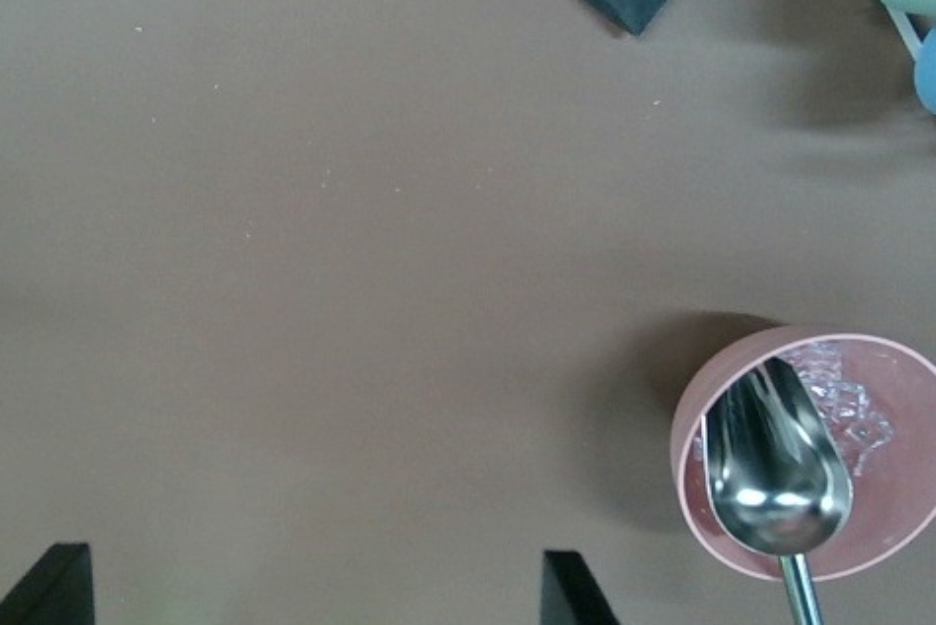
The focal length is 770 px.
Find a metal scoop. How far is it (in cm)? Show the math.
Position in the image: (783, 493)
Opposite edges: (748, 546), (852, 490)
Size in the image = sqrt((852 - 748)^2 + (546 - 490)^2) = 118 px
True size ≈ 8.1 cm
Distance from the camera = focal length * true size / size in the image = 770 * 8.1 / 118 = 52.9 cm
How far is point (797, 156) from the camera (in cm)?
55.7
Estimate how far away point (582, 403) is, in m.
0.620
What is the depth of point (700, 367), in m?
0.610
